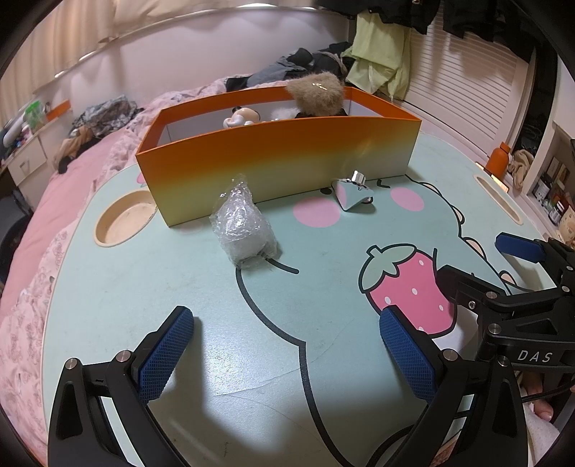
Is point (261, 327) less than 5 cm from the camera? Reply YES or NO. NO.
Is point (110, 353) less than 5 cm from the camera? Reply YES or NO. NO.
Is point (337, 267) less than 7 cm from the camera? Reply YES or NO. NO.
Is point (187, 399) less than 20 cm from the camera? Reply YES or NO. YES.
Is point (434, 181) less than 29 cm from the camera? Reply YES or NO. YES.
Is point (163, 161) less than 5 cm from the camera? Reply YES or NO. NO.
